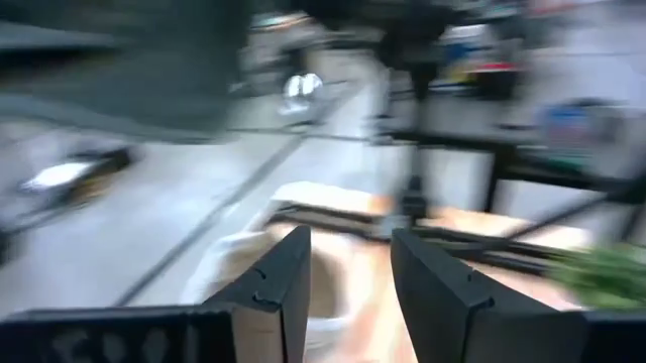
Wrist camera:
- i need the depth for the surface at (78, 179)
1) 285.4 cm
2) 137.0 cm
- 1
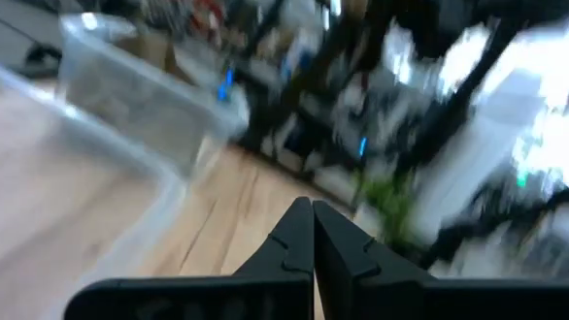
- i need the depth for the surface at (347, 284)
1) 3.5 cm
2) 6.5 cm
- 2
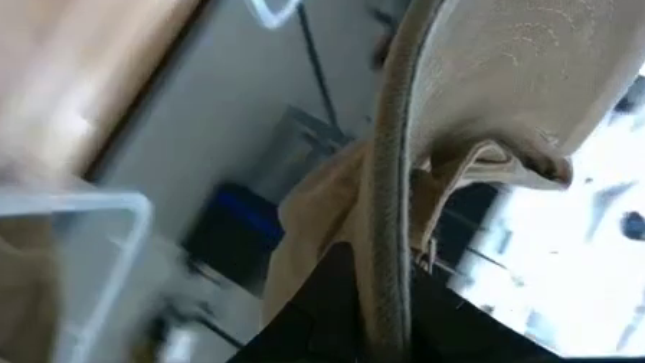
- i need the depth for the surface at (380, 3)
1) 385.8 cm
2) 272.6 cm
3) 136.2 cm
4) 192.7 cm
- 1
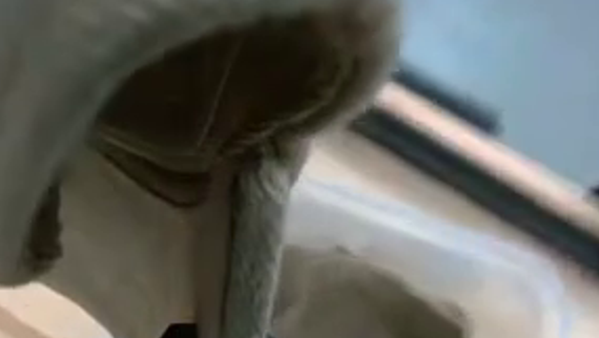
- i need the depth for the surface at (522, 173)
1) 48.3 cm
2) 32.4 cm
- 1
